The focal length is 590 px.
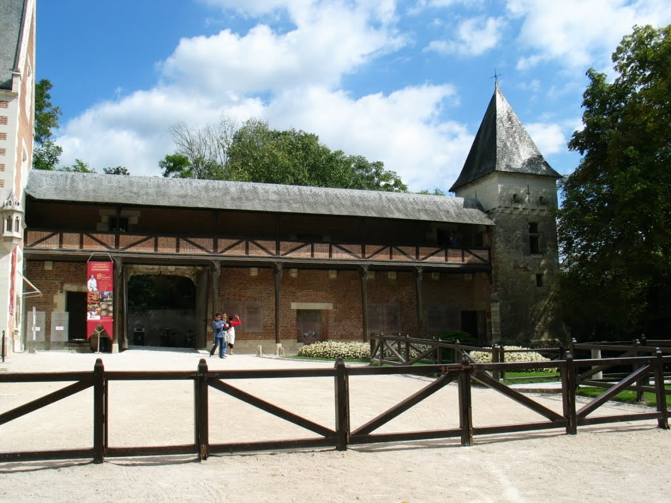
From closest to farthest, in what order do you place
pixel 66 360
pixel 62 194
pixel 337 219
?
pixel 66 360 < pixel 62 194 < pixel 337 219

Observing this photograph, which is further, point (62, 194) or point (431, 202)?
point (431, 202)

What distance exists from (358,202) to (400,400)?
1397 cm

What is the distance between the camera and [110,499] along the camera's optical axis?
4117mm

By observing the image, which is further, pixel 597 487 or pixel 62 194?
pixel 62 194

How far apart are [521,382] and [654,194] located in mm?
9741

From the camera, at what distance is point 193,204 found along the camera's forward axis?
64.5ft

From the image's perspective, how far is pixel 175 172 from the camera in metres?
33.6

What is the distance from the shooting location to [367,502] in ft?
13.8

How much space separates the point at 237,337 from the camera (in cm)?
2139

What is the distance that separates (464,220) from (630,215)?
19.9 feet

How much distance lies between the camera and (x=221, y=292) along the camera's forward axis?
70.2 ft

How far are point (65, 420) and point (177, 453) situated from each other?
110 inches

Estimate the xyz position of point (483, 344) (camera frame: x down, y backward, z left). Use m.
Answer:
(3.64, -23.16, -5.83)

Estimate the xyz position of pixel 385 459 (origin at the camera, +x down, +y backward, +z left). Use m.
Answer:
(1.87, -5.30, -0.45)

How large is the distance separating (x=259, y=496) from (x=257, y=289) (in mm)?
17786

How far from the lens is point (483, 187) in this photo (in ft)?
81.9

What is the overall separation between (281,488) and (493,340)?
63.5ft

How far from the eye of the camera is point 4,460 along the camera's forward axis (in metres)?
4.71

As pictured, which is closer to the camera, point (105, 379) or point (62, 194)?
point (105, 379)

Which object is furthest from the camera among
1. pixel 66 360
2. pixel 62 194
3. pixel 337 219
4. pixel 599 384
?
pixel 337 219

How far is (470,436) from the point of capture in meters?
5.85

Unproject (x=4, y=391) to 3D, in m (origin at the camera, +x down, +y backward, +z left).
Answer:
(2.17, -9.16, 5.14)
